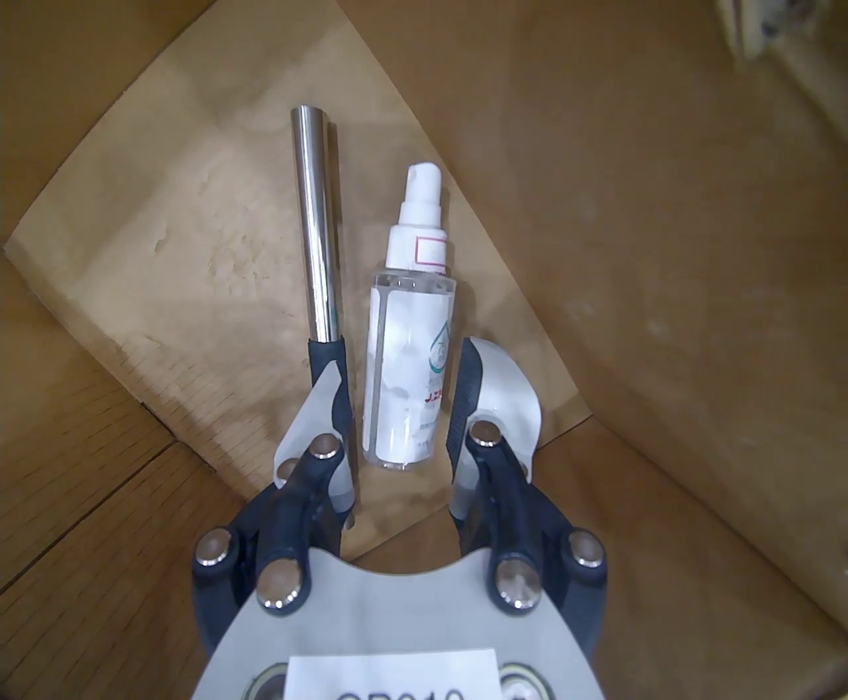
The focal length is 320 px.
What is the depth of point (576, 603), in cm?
6.5
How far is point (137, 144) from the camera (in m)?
0.16
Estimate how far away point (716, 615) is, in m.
0.10
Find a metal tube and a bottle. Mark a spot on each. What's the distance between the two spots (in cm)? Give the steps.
Metal tube: at (307, 120), depth ≈ 14.1 cm
Bottle: at (413, 292), depth ≈ 13.7 cm
Difference in the image plane ≈ 9.6 cm
Depth difference = 14.1 - 13.7 = 0.4 cm
Distance = √(difference in the image plane² + depth difference²) = √(9.6² + 0.4²) = 9.6 cm
